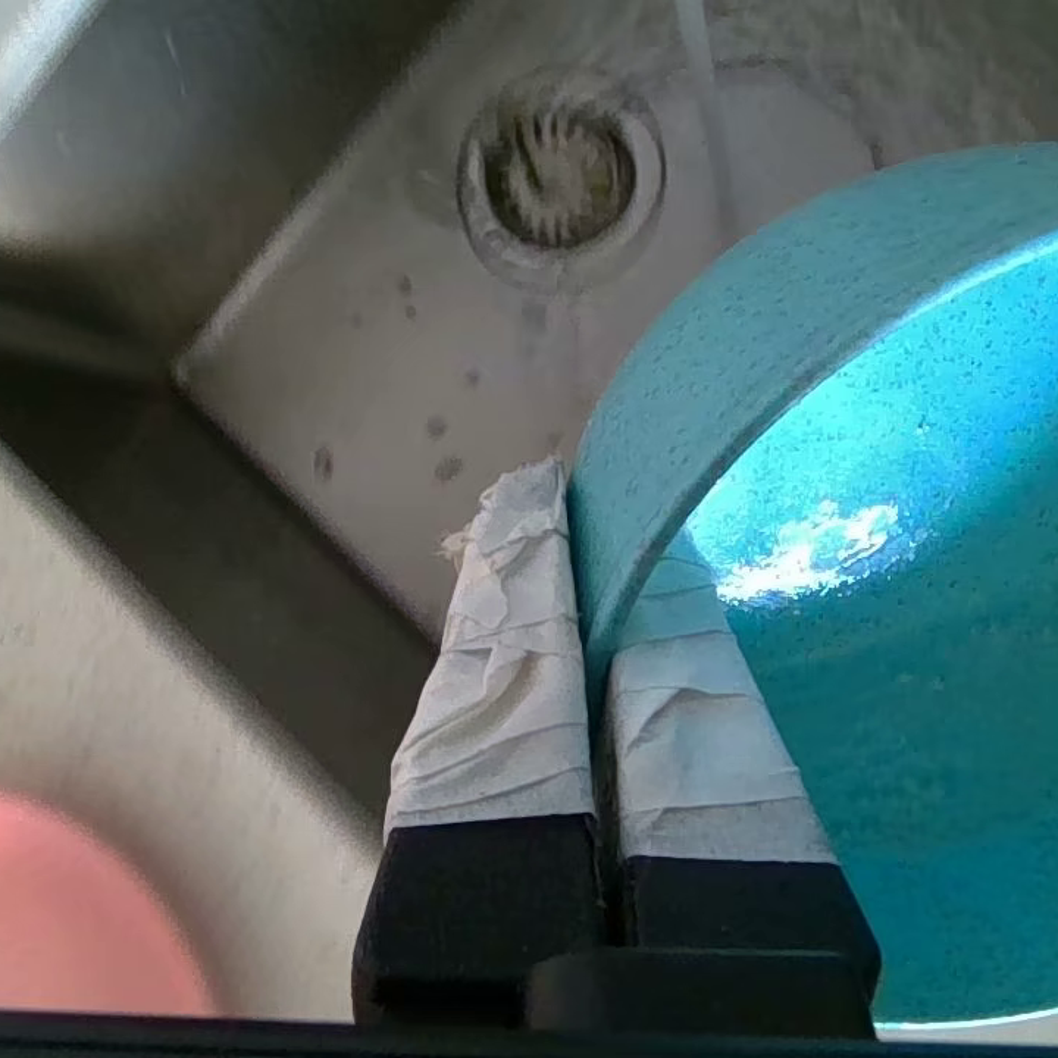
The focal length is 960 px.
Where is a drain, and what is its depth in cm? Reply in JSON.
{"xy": [563, 156], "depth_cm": 51.4}
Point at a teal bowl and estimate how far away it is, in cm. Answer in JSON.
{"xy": [1007, 416], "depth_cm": 14.7}
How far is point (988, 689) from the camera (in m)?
0.153
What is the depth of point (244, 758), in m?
0.332
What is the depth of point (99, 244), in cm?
46.4
